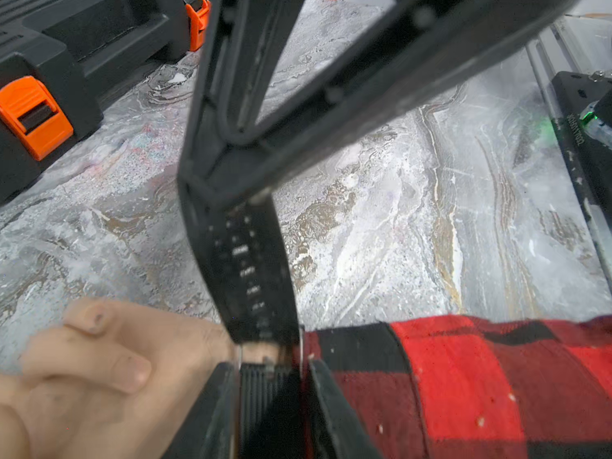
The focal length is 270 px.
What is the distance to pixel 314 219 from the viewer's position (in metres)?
0.21

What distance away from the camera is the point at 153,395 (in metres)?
0.10

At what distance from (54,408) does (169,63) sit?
349 mm

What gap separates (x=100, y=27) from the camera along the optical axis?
23.9 cm

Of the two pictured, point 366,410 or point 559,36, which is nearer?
point 366,410

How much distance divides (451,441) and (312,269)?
107mm

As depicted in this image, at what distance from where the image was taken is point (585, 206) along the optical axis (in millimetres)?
247

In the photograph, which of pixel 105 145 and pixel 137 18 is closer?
pixel 105 145

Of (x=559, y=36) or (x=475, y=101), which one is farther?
(x=559, y=36)

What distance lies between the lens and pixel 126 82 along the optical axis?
0.26m

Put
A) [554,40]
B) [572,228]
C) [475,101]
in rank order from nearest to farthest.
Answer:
1. [572,228]
2. [475,101]
3. [554,40]

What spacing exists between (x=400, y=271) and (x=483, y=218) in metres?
0.09

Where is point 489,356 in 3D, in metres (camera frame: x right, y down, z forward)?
(0.070, 0.046, 0.118)

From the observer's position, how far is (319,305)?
0.578 feet

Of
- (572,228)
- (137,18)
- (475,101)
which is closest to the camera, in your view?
(572,228)

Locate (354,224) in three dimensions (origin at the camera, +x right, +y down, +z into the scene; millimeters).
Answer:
(35, -4, 213)

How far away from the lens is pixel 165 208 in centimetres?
20.1

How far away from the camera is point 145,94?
27.8cm

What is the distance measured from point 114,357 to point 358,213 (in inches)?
6.90

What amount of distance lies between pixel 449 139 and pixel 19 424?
1.113 feet

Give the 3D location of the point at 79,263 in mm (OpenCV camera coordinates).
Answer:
(-155, 22, 169)

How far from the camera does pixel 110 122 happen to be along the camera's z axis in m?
0.25

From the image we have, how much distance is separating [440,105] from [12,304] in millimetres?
399
